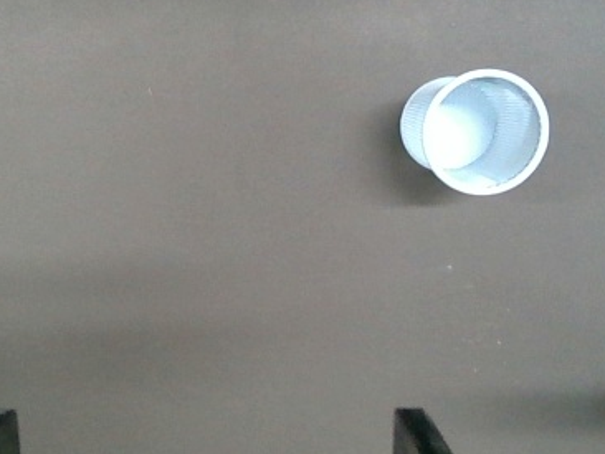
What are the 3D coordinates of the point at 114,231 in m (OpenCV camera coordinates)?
(-0.172, 0.005, 0.573)

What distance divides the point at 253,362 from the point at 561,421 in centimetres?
29.2

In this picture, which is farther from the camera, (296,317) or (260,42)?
(296,317)

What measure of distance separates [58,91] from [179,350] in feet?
0.86

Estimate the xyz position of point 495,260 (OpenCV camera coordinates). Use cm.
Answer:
(17.0, 2.9, 59.0)

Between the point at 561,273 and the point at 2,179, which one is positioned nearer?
the point at 2,179

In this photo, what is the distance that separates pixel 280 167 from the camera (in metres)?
0.56

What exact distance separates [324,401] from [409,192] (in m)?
0.21

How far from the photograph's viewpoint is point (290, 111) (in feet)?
1.82

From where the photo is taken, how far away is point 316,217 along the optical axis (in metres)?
0.58

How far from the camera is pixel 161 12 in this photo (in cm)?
53.2

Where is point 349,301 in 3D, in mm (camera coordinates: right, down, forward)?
(41, 67, 594)

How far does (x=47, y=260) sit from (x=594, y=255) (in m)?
0.49

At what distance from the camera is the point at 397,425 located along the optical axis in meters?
0.15

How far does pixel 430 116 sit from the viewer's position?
477 millimetres

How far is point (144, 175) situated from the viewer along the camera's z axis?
0.56 meters

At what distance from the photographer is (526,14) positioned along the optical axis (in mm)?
544

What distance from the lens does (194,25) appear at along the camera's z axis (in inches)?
21.09

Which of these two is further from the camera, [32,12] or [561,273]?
[561,273]

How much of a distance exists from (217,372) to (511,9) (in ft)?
1.35

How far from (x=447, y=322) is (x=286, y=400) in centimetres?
16.6
